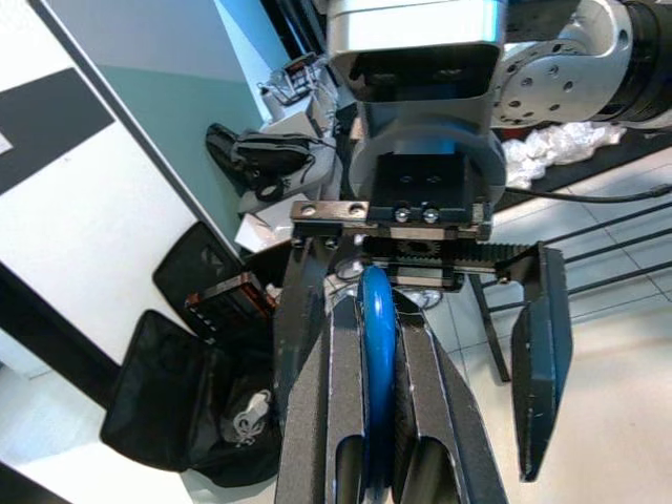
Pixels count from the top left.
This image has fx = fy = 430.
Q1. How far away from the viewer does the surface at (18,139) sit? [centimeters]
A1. 92.9 cm

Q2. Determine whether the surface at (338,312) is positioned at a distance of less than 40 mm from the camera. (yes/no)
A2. no

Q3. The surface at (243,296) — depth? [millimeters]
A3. 1072 mm

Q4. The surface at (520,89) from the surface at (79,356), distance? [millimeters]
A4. 1022 mm

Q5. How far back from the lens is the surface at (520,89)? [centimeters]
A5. 21.1 cm

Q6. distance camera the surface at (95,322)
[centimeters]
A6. 95.3 cm

